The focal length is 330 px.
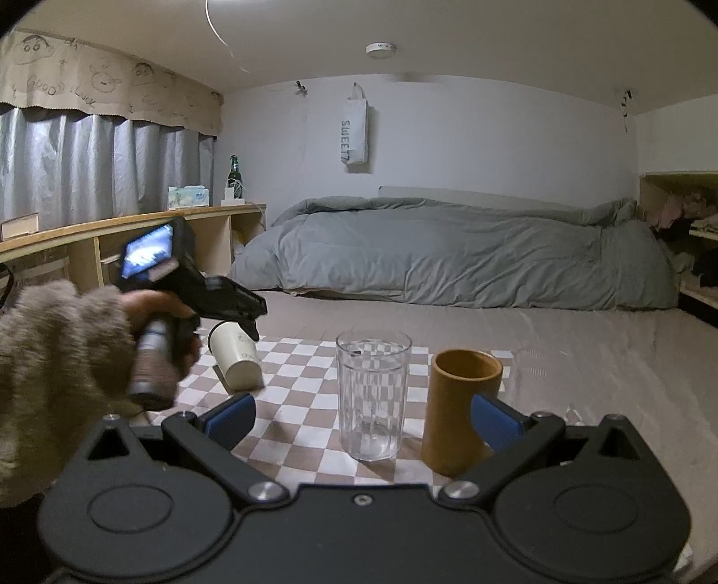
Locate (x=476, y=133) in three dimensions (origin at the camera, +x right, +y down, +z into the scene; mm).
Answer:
(505, -823, 1334)

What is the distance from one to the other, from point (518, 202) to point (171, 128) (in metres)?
1.63

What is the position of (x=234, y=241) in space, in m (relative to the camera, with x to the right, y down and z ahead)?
(-0.598, -0.311, 1.385)

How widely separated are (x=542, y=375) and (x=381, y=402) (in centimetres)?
17.2

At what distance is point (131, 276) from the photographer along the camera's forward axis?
0.22 metres

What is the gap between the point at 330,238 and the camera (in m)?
1.23

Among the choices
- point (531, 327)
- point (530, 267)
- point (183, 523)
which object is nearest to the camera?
point (183, 523)

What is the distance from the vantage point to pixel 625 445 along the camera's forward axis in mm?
65

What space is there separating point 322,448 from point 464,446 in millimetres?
159

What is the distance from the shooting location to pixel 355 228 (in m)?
1.27

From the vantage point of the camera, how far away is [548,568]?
33mm

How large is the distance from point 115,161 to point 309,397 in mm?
1165

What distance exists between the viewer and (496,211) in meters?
1.35

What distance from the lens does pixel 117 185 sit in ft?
2.99

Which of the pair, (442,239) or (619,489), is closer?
(619,489)

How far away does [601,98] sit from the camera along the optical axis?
1.09m

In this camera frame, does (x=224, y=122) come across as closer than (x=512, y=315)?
No

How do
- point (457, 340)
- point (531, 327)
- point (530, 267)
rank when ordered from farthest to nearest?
1. point (530, 267)
2. point (531, 327)
3. point (457, 340)

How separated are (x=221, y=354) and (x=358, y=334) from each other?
24.3 cm

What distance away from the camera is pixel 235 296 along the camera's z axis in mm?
307

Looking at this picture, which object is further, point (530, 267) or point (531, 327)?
point (530, 267)

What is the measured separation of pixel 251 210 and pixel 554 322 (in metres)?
1.34

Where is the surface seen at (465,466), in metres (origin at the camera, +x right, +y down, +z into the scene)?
(0.101, 0.161, 0.309)
